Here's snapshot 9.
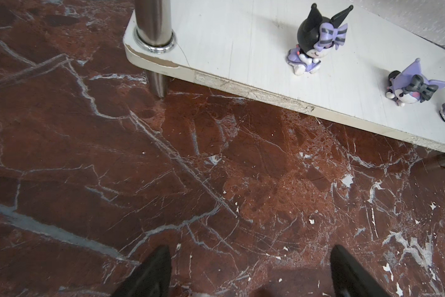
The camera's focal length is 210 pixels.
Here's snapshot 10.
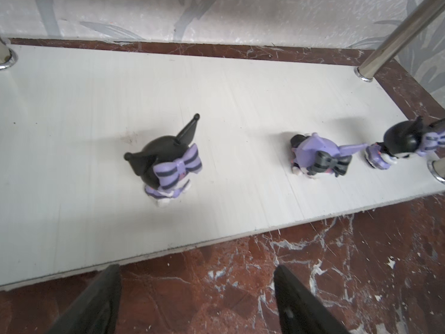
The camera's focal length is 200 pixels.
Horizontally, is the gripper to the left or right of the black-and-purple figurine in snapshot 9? left
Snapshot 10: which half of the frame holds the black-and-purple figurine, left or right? right
